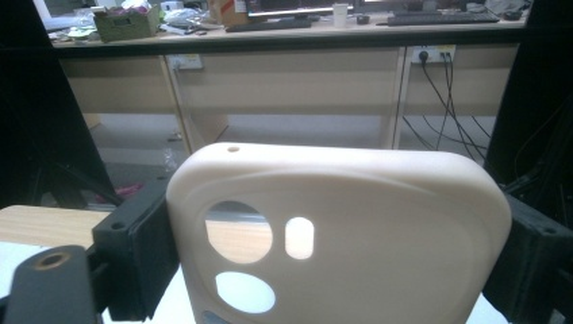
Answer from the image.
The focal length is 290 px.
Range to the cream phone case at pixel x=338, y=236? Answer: 0.072 meters
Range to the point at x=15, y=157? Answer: 1.248 meters
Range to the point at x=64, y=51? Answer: 1.066 meters
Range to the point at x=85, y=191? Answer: 1.439 meters
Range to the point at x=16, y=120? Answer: 1.205 meters
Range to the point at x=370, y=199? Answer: 0.067 meters
